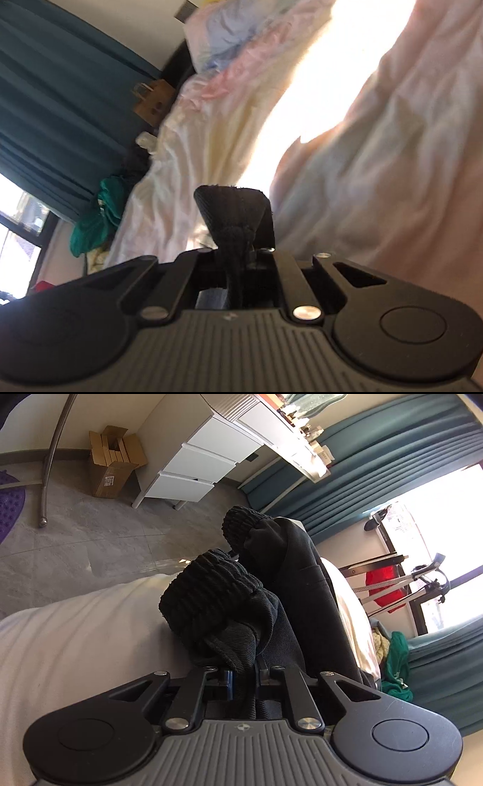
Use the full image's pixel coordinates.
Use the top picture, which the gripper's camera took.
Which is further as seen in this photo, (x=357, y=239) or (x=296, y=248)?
(x=296, y=248)

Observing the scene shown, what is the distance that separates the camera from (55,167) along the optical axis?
1.347 meters

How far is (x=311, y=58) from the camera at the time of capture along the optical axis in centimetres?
31.8

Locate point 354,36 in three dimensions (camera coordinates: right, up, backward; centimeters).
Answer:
(14.2, 19.4, -25.9)

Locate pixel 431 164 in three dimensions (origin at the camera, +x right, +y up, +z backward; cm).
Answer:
(12.4, 1.8, -13.6)

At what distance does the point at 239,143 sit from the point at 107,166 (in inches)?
57.58

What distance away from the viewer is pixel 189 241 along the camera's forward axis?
14.69 inches

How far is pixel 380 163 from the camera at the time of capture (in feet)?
0.564

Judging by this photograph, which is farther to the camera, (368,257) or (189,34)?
(189,34)

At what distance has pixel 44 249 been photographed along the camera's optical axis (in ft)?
4.640

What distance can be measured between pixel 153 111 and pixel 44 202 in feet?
3.015

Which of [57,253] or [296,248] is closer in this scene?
[296,248]

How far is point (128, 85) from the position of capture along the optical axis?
1.664m

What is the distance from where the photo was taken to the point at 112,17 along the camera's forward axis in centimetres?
134.3

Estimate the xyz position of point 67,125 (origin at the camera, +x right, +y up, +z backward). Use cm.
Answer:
(-114.3, 44.7, -139.7)

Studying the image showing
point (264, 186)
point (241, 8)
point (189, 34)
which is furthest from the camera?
point (189, 34)

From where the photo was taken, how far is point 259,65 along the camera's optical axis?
479 mm

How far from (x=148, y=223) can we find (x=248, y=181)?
29.4 cm

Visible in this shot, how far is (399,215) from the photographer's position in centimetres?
14.3

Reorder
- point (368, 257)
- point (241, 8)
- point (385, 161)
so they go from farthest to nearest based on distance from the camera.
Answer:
1. point (241, 8)
2. point (385, 161)
3. point (368, 257)

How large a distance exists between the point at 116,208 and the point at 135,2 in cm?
126.2

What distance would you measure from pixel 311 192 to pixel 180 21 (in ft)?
5.081

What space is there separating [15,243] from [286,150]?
2006mm
